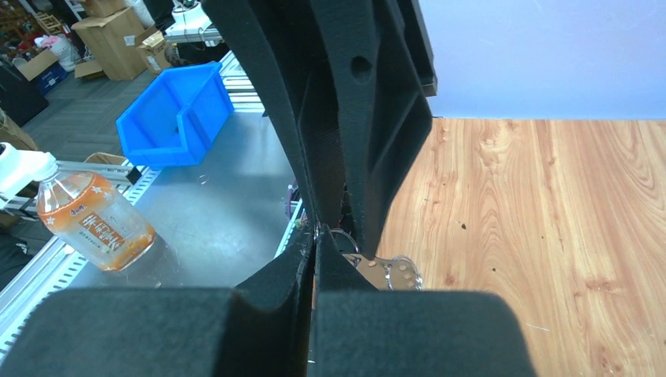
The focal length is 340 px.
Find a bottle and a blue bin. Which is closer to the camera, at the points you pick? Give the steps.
Bottle: at (86, 212), depth ≈ 46.3 cm
Blue bin: at (158, 129), depth ≈ 75.0 cm
Depths: 46.3 < 75.0
Answer: bottle
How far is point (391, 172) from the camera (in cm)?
16.1
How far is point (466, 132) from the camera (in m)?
0.618
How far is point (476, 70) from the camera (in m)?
0.642
